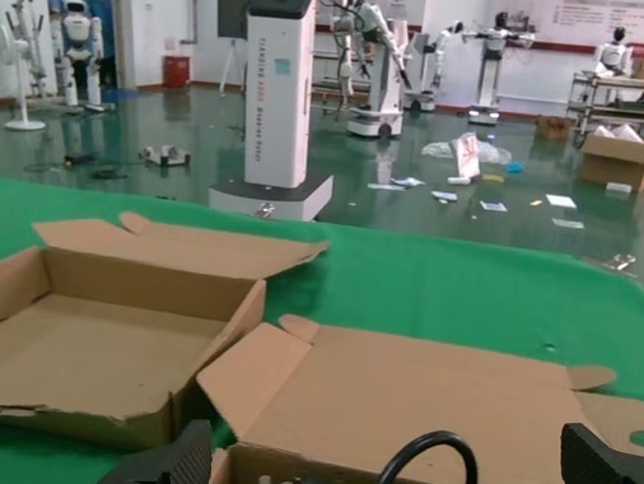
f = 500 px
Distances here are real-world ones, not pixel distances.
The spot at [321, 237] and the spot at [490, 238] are 2403 mm apart.
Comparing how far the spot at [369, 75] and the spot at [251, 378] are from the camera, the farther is the spot at [369, 75].
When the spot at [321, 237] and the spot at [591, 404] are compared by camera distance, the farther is the spot at [321, 237].
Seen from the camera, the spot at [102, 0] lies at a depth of 6239 mm.
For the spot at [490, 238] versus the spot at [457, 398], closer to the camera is the spot at [457, 398].
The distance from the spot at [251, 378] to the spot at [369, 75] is 5477 mm.
